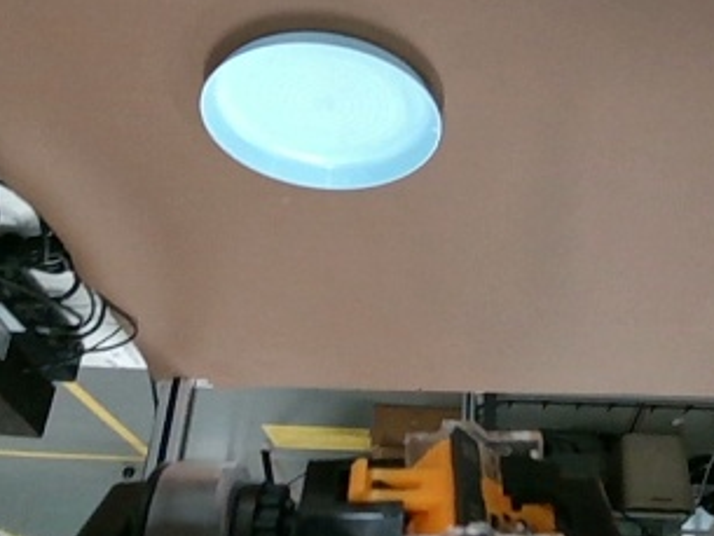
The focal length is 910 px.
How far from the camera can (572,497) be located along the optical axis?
0.478 feet

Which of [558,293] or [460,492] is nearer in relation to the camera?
[460,492]

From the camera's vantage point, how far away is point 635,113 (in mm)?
674

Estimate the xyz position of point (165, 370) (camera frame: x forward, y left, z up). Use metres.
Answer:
(1.251, 0.255, -0.135)

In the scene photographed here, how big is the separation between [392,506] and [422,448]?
0.051 feet

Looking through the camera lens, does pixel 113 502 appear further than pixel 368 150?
No

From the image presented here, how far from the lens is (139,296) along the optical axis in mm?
1051

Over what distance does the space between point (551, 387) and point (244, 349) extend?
15.60 inches

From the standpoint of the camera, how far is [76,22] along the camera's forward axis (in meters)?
0.65

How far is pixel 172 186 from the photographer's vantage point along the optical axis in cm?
83.1

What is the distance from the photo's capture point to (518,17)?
0.59 meters

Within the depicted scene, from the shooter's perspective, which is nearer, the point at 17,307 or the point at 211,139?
the point at 211,139

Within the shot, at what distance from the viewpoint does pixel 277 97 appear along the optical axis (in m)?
0.70

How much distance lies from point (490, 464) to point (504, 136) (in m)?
0.59

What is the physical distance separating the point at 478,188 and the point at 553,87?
150mm

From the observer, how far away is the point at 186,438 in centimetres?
126.4

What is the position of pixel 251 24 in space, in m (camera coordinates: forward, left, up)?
(0.630, 0.074, 0.172)

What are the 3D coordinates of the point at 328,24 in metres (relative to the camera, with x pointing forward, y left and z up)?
(0.622, 0.019, 0.170)

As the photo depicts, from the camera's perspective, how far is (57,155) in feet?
2.64

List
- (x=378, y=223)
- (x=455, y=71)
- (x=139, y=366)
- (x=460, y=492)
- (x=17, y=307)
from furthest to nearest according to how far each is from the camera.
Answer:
(x=139, y=366), (x=17, y=307), (x=378, y=223), (x=455, y=71), (x=460, y=492)

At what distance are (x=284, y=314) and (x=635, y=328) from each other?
39.8cm

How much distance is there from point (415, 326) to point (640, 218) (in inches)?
13.09

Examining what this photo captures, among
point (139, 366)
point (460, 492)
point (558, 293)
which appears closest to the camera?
point (460, 492)
